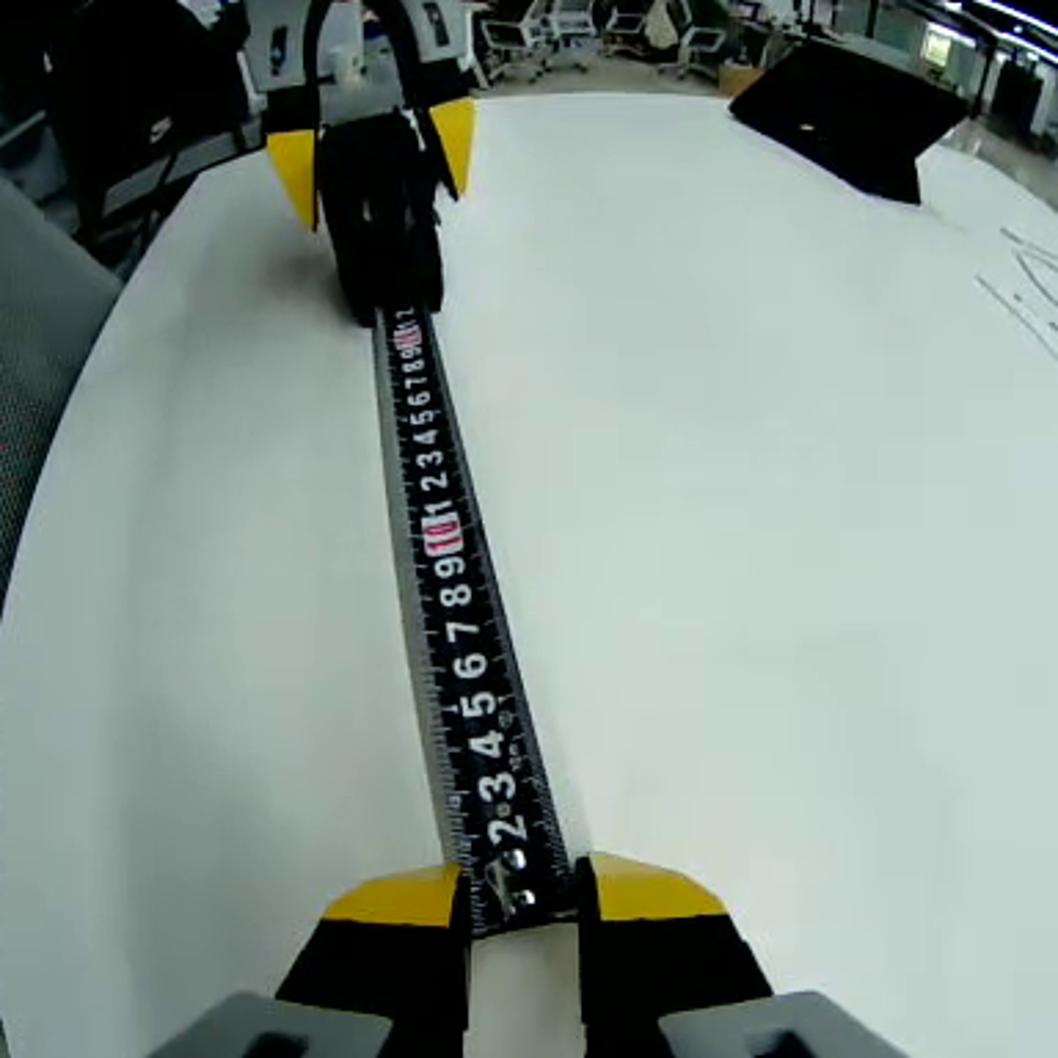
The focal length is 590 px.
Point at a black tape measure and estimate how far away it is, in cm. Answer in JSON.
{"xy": [489, 775], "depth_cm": 12.5}
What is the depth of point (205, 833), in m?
0.133
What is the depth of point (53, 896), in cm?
12.0
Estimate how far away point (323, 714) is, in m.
0.149
